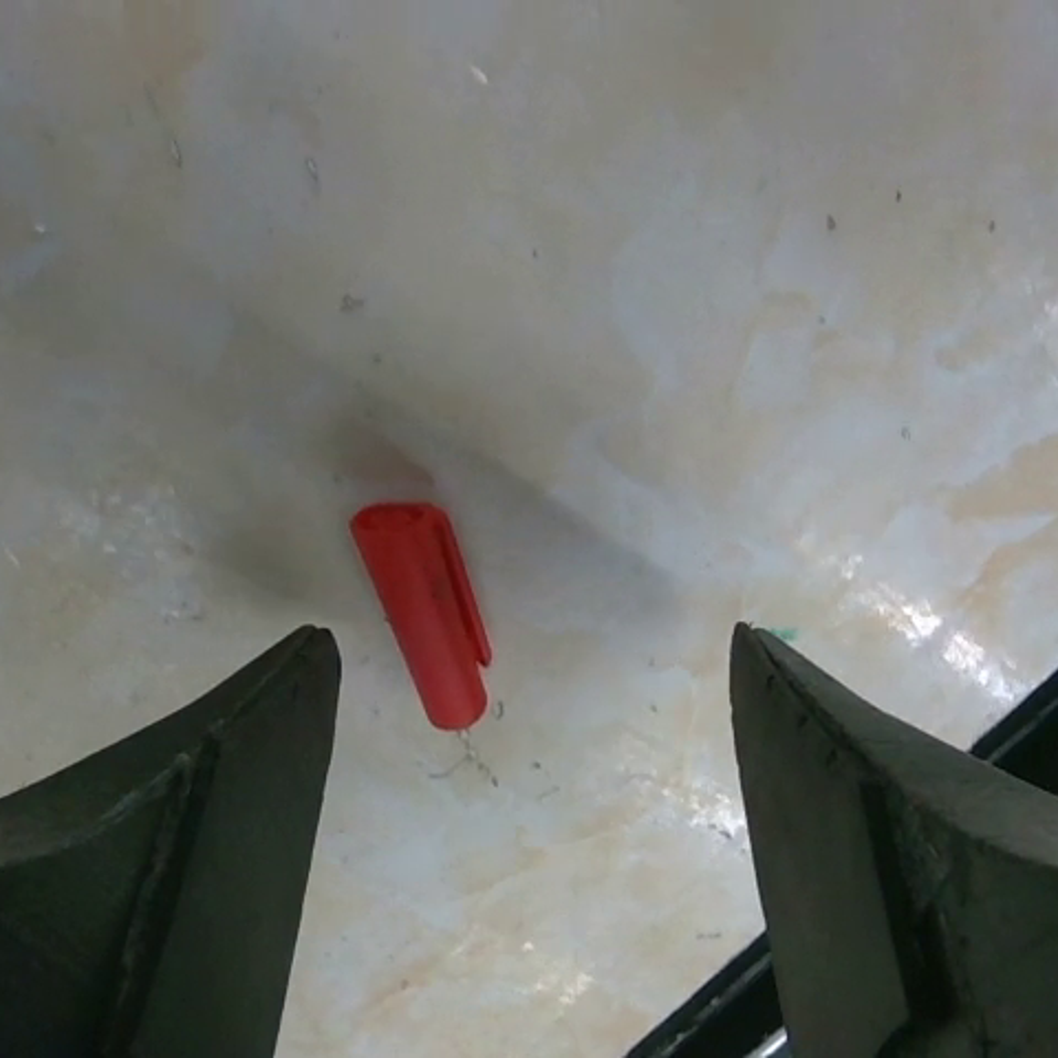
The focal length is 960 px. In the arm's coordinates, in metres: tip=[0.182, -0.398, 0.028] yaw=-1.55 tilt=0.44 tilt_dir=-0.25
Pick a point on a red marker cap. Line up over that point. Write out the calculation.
Red marker cap: pixel (419, 611)
Where the gripper would land: (519, 598)
Offset right in the picture ≈ -0.017 m
Offset up in the picture ≈ 0.002 m
Picture right, in the arm's axes = (cos(yaw), sin(yaw)) = (cos(-1.55), sin(-1.55)) = (0.021, -1.000)
Picture up, in the arm's axes = (-sin(yaw), cos(yaw)) = (1.000, 0.021)
Move = offset right * picture right + offset up * picture up = -0.017 * (0.021, -1.000) + 0.002 * (1.000, 0.021) = (0.002, 0.017) m
Goal = tip + move = (0.182, -0.398) + (0.002, 0.017) = (0.184, -0.381) m
Length of the move = sqrt(0.002^2 + 0.017^2) = 0.017 m
Already lined up (within 0.02 m)? 0.017 < 0.02, so yes
